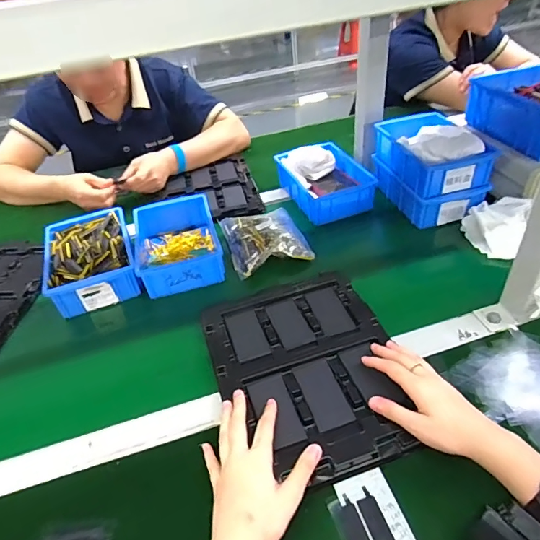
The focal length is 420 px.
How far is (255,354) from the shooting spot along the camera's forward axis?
21.19 inches

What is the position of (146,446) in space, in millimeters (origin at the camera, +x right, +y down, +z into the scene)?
(-142, 203, 483)

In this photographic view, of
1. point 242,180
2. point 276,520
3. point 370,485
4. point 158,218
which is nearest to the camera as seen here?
point 276,520

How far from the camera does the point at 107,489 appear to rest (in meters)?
0.571

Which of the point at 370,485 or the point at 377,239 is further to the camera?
the point at 377,239

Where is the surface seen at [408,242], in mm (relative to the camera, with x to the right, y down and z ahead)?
(277, -56, 840)

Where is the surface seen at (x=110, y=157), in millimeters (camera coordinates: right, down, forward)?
(-409, -289, 1075)

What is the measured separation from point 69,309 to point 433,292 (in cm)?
66.4

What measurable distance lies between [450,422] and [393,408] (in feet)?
0.186

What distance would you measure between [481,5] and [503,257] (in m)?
0.822

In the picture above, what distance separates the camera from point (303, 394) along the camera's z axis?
0.488 metres

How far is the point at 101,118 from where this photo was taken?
3.307 ft

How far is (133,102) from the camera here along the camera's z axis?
1011 millimetres

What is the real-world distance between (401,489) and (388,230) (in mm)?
547

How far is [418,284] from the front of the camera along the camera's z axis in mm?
859

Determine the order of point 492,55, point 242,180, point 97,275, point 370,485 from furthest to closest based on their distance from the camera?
point 492,55 > point 242,180 > point 97,275 > point 370,485

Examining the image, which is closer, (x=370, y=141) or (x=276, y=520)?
(x=276, y=520)

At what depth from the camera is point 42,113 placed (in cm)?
97.8

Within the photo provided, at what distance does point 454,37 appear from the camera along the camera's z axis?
1.148 m

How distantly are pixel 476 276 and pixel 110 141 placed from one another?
0.885 m

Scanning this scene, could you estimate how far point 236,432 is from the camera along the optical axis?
1.434ft

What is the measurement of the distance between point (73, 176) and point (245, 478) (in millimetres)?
724

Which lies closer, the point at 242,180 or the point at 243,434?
the point at 243,434
